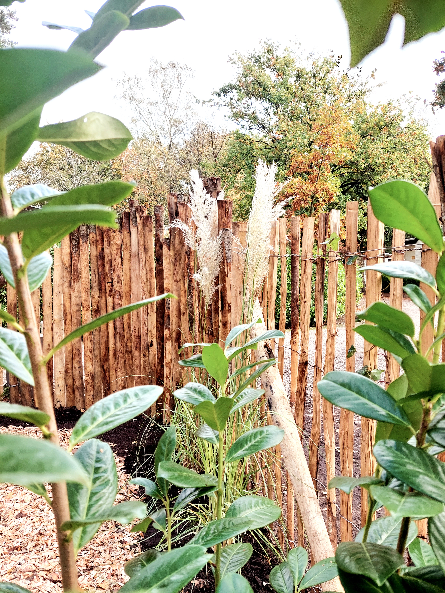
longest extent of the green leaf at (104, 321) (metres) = 0.135
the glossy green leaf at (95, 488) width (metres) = 0.052
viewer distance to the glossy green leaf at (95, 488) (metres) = 0.485
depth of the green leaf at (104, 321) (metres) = 0.436
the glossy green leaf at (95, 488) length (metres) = 0.120
